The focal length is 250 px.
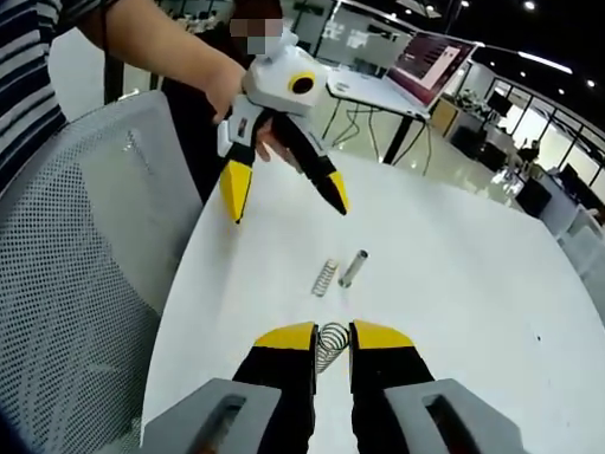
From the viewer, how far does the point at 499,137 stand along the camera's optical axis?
372.4cm

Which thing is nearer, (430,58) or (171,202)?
(171,202)

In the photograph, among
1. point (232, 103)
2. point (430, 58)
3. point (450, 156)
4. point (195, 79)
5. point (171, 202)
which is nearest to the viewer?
point (232, 103)

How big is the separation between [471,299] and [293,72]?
403 millimetres

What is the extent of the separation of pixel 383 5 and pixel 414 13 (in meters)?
0.734

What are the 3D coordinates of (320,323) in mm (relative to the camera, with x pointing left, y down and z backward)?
(-17, 103, -254)

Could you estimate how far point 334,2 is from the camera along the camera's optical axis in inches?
147.89

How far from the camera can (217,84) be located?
0.241m

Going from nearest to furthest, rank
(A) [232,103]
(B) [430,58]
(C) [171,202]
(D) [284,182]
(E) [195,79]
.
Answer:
(A) [232,103]
(E) [195,79]
(C) [171,202]
(D) [284,182]
(B) [430,58]

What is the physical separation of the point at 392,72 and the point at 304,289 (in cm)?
78.2

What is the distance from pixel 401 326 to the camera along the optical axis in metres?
0.269

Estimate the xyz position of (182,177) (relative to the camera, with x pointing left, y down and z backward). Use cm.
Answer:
(15.8, -6.2, -29.9)

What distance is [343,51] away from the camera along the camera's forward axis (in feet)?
14.256

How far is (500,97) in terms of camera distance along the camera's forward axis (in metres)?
3.087

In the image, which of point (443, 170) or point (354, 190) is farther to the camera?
point (443, 170)

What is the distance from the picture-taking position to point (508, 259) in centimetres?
43.9

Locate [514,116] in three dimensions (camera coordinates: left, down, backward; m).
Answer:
(-4.678, -2.452, -3.693)

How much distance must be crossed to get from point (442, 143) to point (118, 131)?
5.104 m

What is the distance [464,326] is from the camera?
0.927 ft

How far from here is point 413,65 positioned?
0.595m

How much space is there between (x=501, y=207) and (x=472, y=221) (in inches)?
12.05

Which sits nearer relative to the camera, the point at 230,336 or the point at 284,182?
the point at 230,336

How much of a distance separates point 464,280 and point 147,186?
1.574ft
